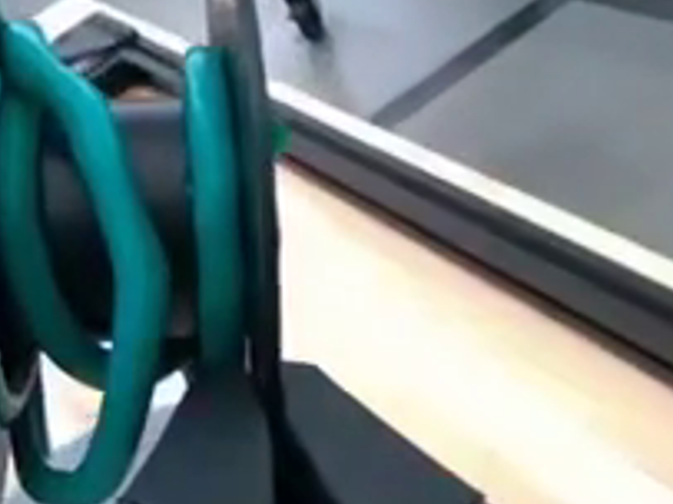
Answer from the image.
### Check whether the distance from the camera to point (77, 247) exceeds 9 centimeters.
yes

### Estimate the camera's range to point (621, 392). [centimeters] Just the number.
36.7

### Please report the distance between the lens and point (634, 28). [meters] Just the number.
1.974

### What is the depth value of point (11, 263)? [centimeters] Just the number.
11.1

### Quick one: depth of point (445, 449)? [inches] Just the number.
14.6

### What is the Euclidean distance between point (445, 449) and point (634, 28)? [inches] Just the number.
68.2

